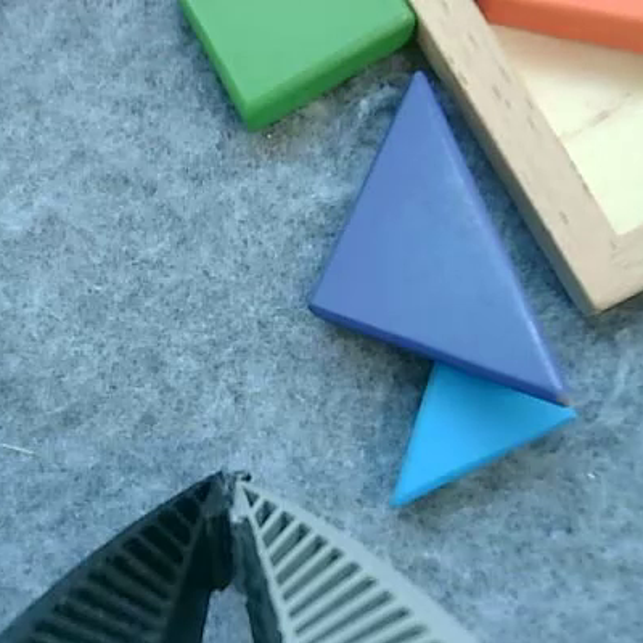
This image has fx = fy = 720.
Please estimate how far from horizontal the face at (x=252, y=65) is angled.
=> 3 degrees
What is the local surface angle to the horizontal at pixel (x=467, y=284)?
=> 15 degrees
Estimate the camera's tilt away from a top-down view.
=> 12 degrees
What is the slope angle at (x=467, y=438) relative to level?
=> 2 degrees
